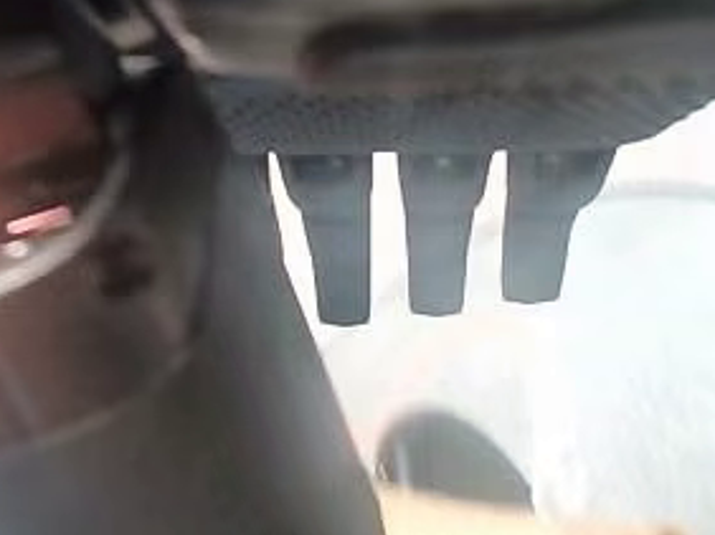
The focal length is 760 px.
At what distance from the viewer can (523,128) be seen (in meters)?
0.08

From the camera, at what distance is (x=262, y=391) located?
0.07 m

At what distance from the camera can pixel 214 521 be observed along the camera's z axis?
0.216 feet

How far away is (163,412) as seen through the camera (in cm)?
6.1

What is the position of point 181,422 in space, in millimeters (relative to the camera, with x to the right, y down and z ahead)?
(-15, 13, 62)

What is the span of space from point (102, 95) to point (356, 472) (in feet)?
0.17

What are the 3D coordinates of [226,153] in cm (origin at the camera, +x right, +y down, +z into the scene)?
(-1.1, -1.0, 6.7)

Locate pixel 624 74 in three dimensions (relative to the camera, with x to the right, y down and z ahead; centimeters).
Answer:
(2.1, -1.5, 6.3)

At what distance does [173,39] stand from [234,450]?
3.4 cm

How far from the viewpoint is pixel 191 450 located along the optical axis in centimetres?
6.3

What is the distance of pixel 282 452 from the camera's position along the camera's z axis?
0.233ft

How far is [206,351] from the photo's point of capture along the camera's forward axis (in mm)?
63

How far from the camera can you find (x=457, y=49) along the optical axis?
0.06 m

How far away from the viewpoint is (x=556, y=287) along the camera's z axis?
0.496 ft
